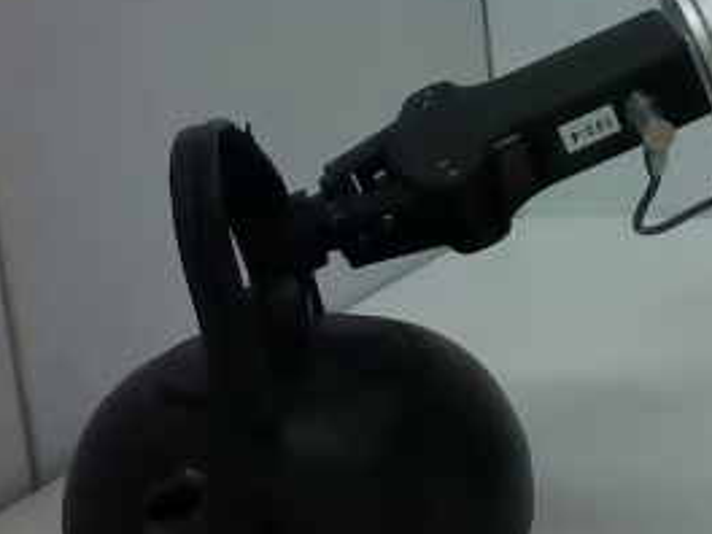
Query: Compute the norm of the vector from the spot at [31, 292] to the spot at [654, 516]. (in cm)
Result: It's about 24.8 centimetres.
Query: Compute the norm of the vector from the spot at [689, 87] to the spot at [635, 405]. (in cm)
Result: It's about 21.2 centimetres.
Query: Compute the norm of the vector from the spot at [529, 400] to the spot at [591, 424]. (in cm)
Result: It's about 4.1 centimetres.
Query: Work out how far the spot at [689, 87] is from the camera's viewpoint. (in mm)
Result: I'd estimate 454 millimetres.
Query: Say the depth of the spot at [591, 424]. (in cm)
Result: 62.4 centimetres.
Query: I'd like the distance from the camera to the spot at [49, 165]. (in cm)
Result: The depth is 63.3 centimetres.
